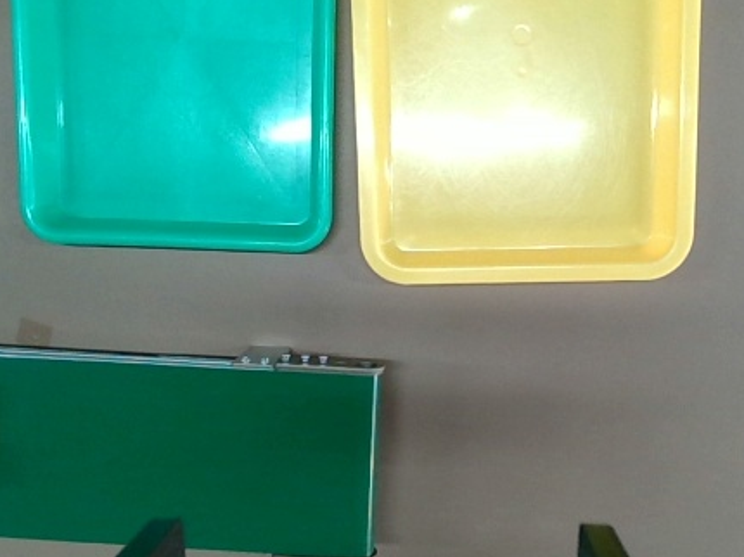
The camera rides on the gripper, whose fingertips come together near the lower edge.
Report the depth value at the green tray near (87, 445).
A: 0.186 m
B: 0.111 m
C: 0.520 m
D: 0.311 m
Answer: C
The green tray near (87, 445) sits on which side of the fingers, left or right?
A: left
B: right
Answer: A
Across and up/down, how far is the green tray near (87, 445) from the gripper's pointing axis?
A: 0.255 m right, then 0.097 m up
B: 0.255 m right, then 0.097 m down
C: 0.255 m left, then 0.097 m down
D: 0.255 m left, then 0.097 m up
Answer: C
